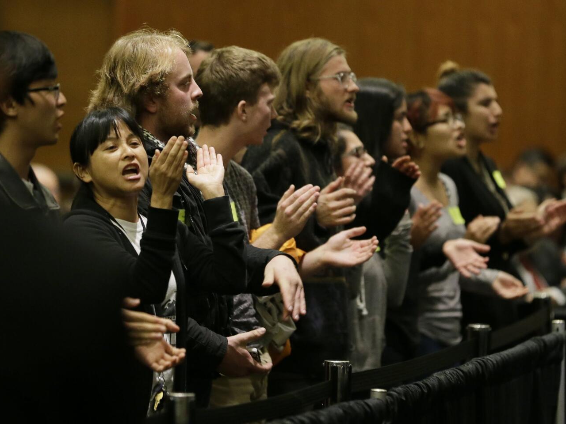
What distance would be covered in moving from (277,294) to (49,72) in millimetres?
1107

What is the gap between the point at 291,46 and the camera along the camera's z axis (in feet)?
21.3

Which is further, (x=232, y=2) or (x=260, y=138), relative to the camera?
(x=232, y=2)

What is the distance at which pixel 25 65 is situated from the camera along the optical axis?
524cm

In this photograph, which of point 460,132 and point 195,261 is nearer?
point 195,261

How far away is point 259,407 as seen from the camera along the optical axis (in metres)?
3.39

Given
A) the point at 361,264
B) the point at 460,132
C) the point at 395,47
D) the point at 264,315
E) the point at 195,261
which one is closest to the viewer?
the point at 195,261

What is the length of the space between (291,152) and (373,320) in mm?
878

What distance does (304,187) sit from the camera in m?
5.08

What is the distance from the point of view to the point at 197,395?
463cm

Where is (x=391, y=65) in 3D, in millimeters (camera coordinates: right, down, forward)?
(1017, -1377, 14534)

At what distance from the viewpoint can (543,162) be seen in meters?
15.0

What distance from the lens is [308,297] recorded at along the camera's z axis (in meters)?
5.77

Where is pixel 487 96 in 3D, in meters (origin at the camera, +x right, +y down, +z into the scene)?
(1.14, -0.64, 8.63)

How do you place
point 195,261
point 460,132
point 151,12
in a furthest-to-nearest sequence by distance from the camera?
1. point 151,12
2. point 460,132
3. point 195,261

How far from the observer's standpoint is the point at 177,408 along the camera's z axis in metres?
3.04

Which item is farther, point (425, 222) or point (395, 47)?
point (395, 47)

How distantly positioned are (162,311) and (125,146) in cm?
45

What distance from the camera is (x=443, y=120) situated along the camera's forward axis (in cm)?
778

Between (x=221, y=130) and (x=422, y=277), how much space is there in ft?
7.13

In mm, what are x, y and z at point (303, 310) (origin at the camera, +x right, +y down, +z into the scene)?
(57, 278, 4392)

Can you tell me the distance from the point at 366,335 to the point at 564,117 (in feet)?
37.2

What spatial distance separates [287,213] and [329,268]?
2.94ft
